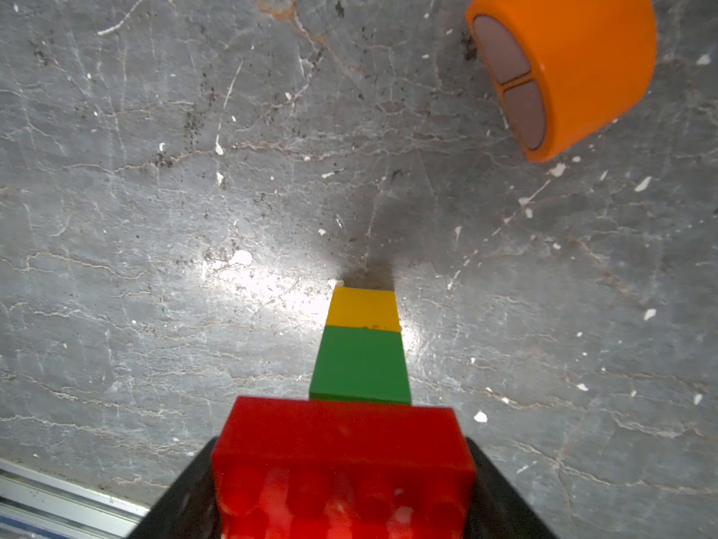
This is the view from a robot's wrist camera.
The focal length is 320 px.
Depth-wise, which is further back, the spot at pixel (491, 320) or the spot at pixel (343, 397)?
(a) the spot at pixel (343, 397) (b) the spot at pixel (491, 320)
b
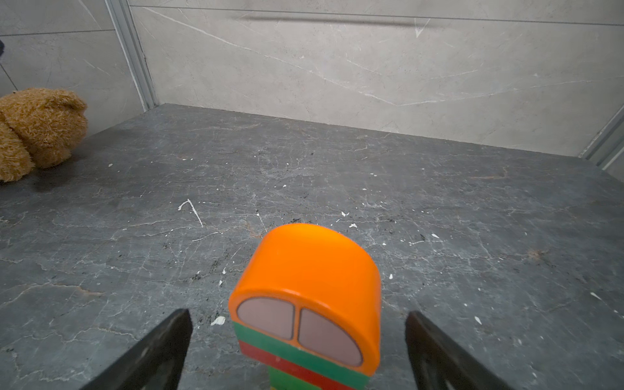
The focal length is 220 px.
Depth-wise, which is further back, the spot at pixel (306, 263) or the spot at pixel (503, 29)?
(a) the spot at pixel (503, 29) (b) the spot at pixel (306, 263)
a
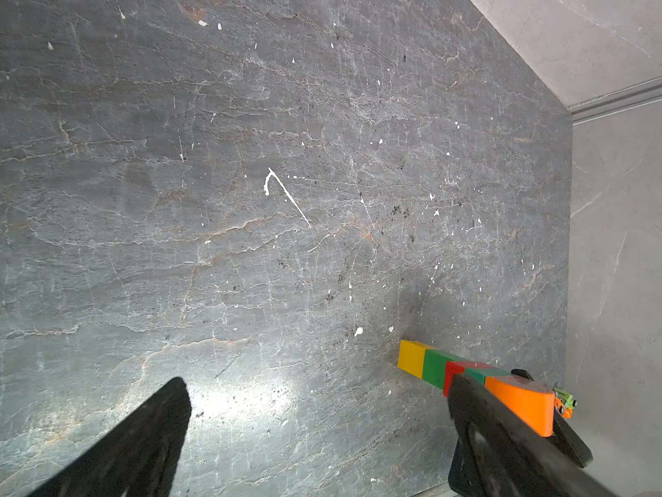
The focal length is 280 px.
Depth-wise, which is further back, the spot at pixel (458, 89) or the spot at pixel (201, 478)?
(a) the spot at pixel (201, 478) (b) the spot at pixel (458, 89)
b
